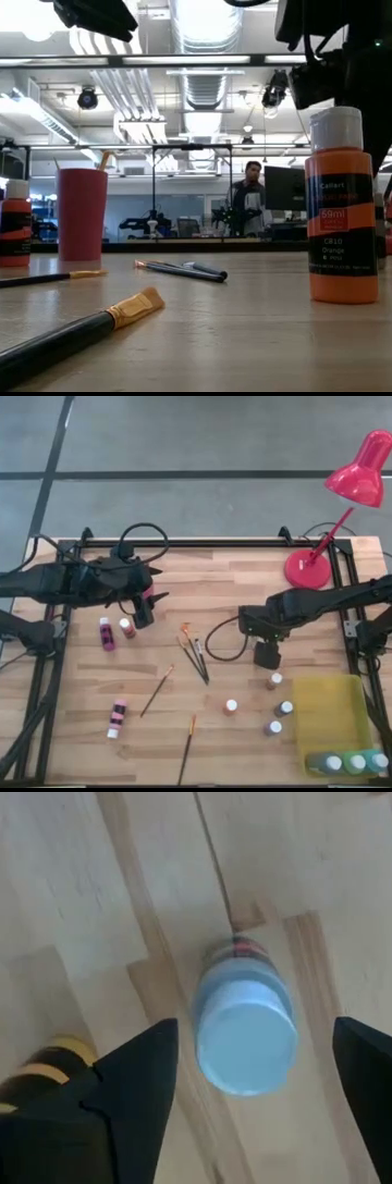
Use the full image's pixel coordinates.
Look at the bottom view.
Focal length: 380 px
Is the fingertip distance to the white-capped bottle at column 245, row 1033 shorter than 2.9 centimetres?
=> Yes.
